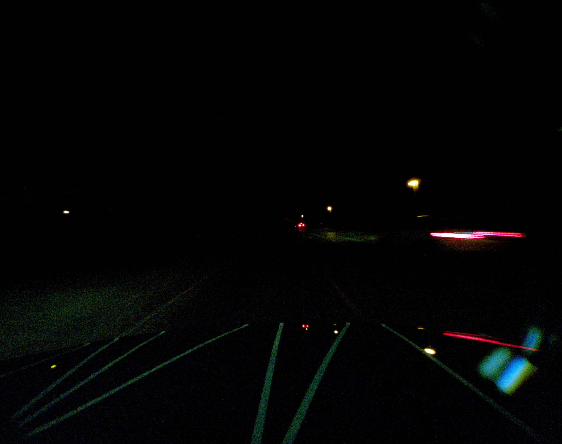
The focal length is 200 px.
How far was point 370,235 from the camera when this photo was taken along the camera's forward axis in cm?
1948

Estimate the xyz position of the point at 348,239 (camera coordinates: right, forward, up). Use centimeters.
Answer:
(605, 1791, -135)

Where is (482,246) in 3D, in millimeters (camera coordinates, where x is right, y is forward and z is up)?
(5071, 5005, -566)

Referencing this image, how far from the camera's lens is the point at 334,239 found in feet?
60.6

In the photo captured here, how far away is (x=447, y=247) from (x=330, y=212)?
35.4 meters

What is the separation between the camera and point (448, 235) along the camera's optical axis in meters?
5.92

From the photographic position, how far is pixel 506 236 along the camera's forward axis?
15.7 ft

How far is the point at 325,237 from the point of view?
20.8m

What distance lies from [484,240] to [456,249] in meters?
0.70

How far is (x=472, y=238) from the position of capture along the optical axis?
525cm

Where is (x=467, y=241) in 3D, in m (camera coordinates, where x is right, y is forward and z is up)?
(5.00, 5.31, -0.46)

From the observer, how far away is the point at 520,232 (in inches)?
191

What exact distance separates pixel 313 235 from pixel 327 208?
90.6ft

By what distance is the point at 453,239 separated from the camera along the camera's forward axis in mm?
5715

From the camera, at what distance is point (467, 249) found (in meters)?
5.23
